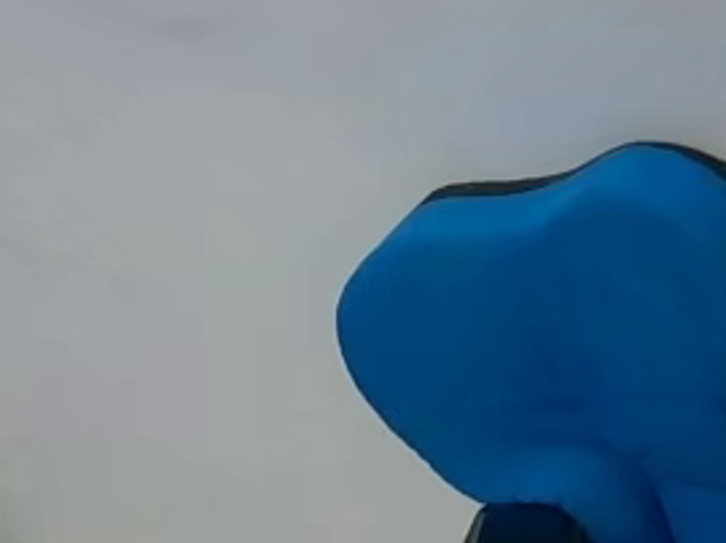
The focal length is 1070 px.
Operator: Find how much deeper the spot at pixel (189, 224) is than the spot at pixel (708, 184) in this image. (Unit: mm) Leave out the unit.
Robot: 35
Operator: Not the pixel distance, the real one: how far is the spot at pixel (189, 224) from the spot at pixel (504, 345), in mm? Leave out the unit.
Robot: 44
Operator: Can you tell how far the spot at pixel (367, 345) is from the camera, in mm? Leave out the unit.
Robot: 92
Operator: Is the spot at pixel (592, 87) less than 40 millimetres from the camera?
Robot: No.
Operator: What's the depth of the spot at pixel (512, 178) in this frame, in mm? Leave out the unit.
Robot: 96
